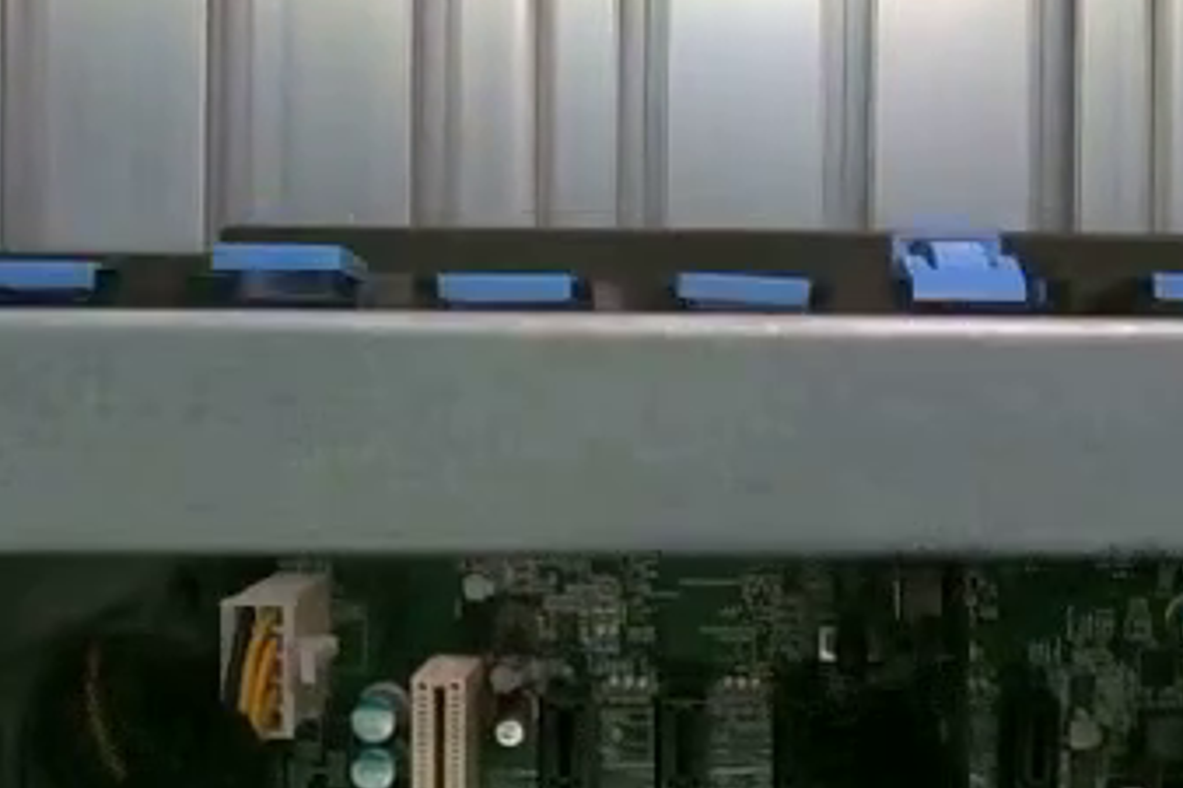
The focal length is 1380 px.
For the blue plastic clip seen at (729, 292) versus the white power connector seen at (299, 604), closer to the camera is the blue plastic clip.
